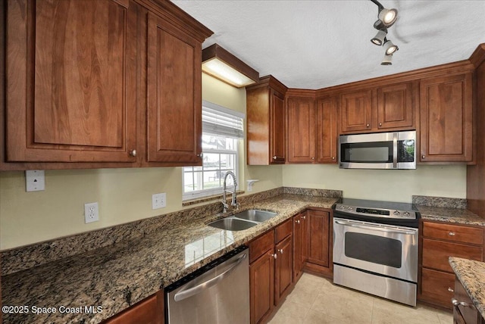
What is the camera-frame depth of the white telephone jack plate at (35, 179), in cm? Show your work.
Opposite edges: (35, 170), (35, 191)
Real span across the view ≈ 11.1 cm
Apparent span = 191 - 170 = 21 px
Focal length ≈ 210 px
Distance = focal length * real span / apparent span = 210 * 11.1 / 21 = 111.0 cm
